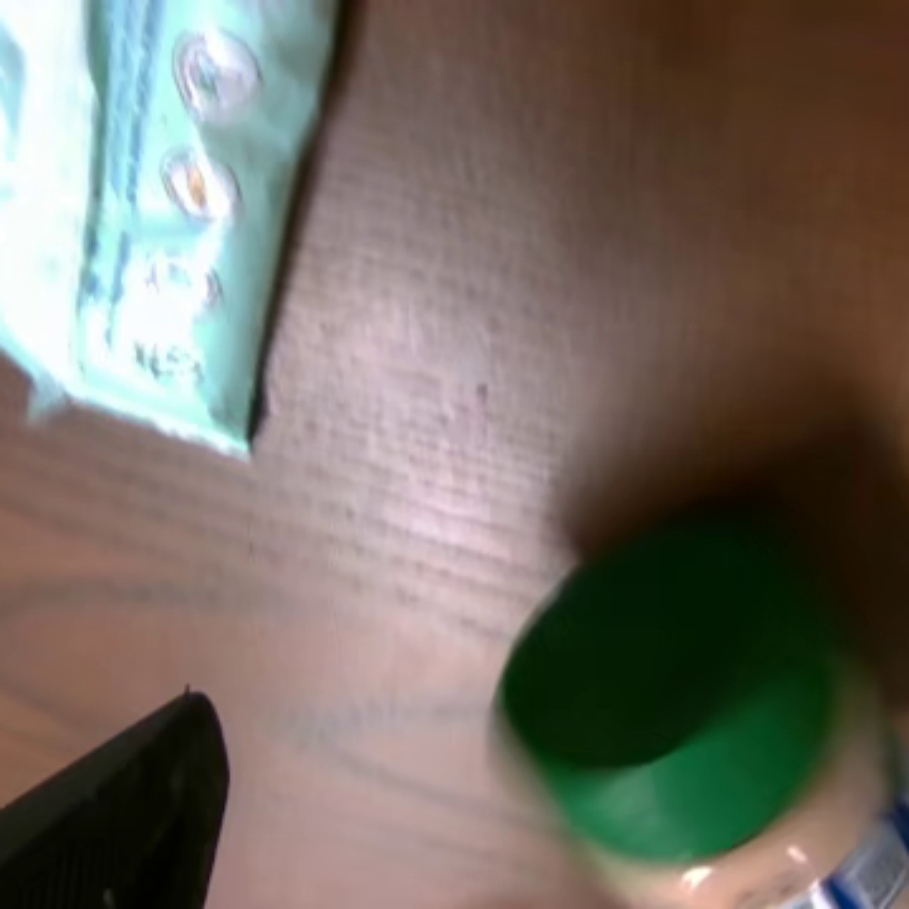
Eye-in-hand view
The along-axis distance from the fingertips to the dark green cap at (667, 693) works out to 3.2 centimeters.
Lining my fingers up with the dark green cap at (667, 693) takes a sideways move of 1.7 centimeters to the right.
